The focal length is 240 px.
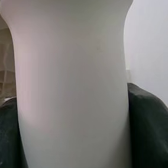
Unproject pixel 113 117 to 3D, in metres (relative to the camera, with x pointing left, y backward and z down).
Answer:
(-0.008, -0.070, 0.010)

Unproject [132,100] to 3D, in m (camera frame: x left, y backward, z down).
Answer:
(-0.015, -0.078, 0.005)

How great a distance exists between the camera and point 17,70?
0.242 feet

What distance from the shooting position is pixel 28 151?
0.228 ft

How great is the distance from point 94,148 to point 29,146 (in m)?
0.019

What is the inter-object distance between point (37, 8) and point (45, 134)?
0.035 metres

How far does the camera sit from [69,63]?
6.5 centimetres

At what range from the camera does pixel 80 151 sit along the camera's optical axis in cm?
6.7

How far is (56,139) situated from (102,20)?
0.036 m

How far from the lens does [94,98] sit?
6.8 centimetres

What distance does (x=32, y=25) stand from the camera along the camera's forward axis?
0.214ft

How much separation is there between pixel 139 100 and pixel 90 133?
19 mm

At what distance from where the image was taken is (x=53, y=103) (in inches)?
2.62

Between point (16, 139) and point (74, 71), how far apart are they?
2.6 cm

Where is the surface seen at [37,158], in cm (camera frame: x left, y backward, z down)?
(1.4, -6.8, 2.2)

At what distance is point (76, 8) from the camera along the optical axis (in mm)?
63

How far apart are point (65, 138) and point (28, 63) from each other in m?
0.024

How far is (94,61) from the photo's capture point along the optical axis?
67 millimetres
